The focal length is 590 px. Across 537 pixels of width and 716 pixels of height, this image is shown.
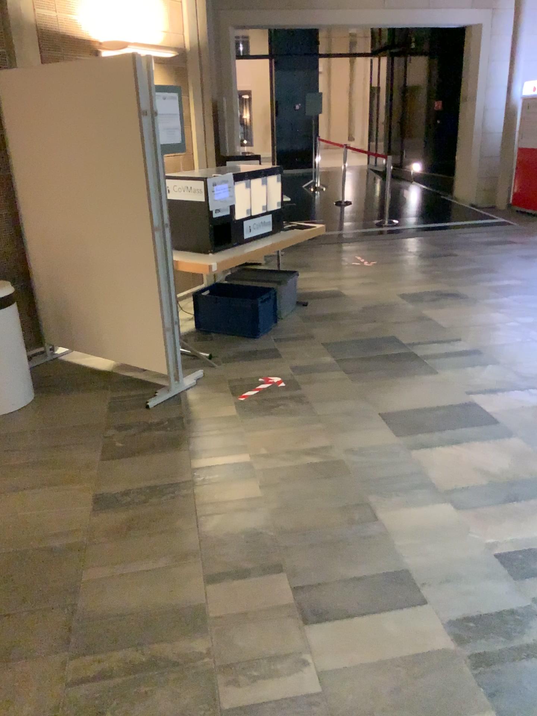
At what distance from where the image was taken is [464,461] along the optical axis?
114 inches

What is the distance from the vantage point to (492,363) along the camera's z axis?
4008 millimetres

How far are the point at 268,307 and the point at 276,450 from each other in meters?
1.99

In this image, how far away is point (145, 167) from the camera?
324cm

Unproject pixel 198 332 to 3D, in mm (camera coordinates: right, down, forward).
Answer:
(-560, -141, 4824)

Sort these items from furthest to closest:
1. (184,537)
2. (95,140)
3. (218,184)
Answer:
(218,184) > (95,140) > (184,537)

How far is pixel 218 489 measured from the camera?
108 inches

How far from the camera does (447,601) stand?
2.05m

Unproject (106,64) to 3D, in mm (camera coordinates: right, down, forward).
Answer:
(-862, -1530, 3170)

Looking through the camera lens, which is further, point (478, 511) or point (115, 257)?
point (115, 257)

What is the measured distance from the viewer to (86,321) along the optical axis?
13.1 feet

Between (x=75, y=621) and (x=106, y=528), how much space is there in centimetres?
50

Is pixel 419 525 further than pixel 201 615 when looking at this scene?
Yes

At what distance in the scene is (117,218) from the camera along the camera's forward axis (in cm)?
350

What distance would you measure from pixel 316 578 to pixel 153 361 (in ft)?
6.32

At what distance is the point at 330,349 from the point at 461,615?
256cm

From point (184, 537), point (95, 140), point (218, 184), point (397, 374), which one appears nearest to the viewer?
point (184, 537)

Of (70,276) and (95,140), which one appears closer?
(95,140)

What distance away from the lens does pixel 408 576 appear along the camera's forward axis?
2164 mm

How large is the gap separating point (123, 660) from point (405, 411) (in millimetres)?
2079

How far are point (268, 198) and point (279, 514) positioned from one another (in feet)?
9.78

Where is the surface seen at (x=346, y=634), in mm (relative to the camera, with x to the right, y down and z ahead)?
(259, 928, 1931)

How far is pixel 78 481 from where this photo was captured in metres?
2.85
